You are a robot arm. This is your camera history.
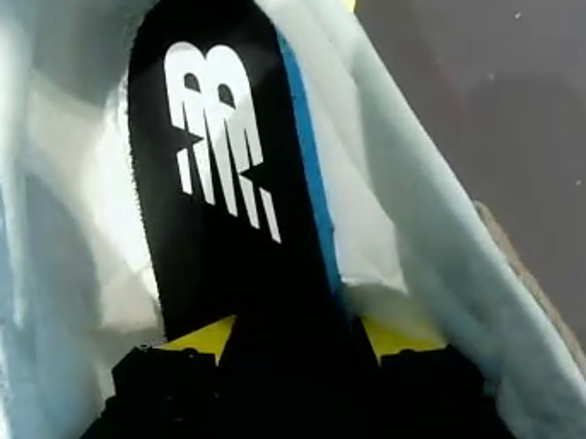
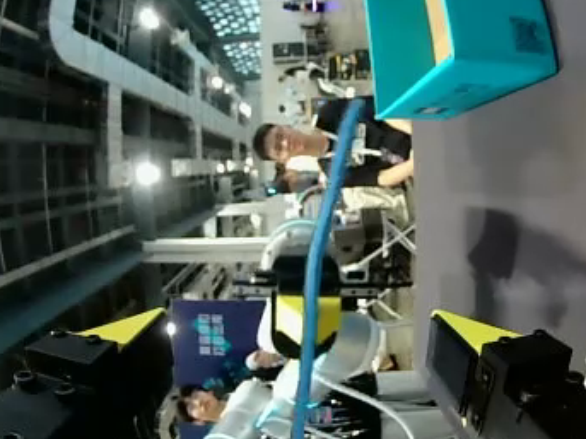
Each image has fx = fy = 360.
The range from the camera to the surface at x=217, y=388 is 73 inches.
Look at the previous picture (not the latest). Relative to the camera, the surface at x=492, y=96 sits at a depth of 5 inches.
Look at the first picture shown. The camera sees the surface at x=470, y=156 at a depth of 5 inches.
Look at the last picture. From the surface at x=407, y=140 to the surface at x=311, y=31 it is 231 inches.
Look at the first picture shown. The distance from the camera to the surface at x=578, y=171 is 5 inches.
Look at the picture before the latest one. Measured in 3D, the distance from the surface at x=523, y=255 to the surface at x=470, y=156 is 2 inches.
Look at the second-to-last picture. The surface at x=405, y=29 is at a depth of 5 inches.
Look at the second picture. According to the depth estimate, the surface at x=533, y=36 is 11 inches from the camera.
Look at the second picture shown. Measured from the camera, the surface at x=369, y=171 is 68 inches away.
